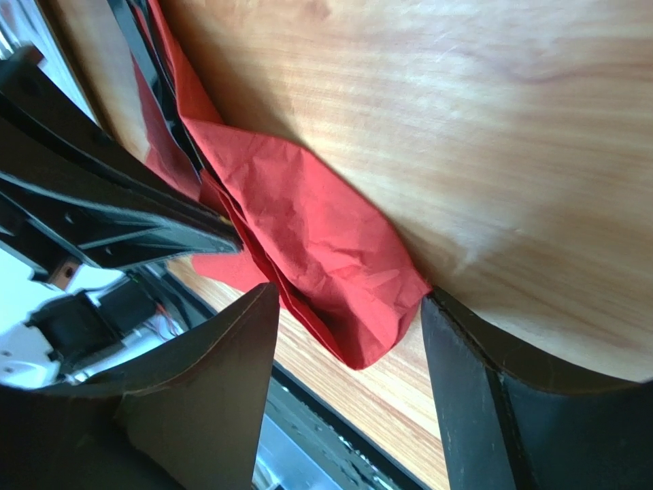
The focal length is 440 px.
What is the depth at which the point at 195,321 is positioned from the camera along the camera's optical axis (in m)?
0.522

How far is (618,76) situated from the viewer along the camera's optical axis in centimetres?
7.3

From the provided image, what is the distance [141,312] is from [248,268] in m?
0.385

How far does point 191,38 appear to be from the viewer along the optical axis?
0.580ft

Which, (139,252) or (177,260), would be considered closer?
(139,252)

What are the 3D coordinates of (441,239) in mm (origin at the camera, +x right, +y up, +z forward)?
(35, 2, 131)

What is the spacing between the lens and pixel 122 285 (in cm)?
58.2

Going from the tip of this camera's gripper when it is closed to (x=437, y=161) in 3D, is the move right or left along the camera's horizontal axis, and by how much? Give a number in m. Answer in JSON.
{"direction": "right", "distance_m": 0.022}

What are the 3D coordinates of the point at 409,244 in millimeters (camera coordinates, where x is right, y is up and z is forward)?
(28, 0, 144)

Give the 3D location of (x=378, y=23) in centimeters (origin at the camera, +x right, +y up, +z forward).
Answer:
(1.3, 5.4, 10.6)

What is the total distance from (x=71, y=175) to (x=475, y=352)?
7.48 inches

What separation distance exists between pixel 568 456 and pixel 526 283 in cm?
6.8

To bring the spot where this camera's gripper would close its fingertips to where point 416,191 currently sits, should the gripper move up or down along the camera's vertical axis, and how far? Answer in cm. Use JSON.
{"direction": "up", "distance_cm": 3.2}

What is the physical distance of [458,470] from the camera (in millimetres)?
101

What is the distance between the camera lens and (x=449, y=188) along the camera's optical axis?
0.386 ft

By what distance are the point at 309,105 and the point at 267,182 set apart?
0.049 metres

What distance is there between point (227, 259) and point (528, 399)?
0.231 m

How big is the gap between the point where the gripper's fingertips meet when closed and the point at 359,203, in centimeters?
3.1

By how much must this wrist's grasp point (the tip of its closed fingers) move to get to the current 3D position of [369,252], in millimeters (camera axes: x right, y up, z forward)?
(7, 14, 7)

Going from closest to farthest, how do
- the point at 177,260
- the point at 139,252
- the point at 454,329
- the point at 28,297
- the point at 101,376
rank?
the point at 101,376 → the point at 454,329 → the point at 139,252 → the point at 177,260 → the point at 28,297

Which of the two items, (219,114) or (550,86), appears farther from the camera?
(219,114)

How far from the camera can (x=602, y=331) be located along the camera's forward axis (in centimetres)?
10.5

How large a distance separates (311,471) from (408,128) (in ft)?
1.558

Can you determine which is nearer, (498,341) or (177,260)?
(498,341)

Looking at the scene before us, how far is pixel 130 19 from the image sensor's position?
18.9cm

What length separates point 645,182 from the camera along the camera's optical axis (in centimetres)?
7.9

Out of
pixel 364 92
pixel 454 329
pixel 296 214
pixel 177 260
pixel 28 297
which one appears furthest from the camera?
pixel 28 297
